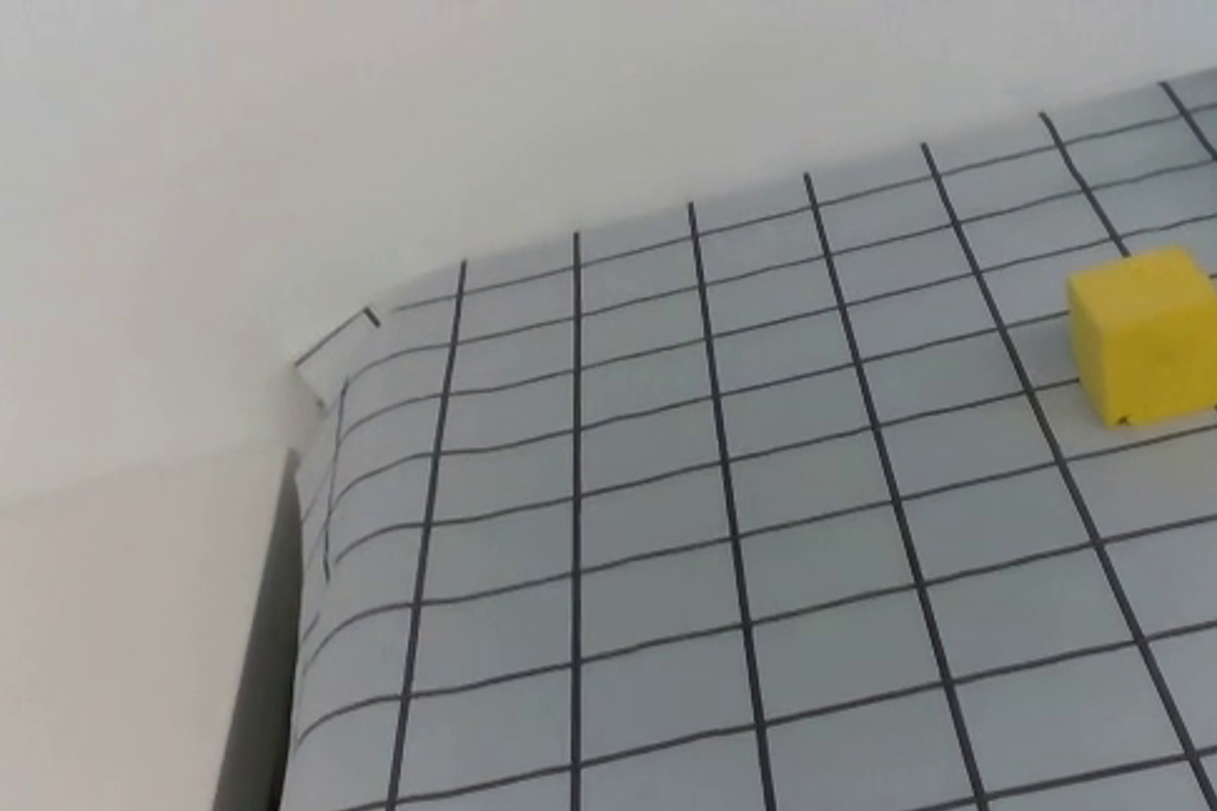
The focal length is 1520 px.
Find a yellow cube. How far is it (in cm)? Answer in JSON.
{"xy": [1145, 311], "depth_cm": 44.4}
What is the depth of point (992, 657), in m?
0.401
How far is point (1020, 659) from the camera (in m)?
0.398
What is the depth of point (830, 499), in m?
0.473
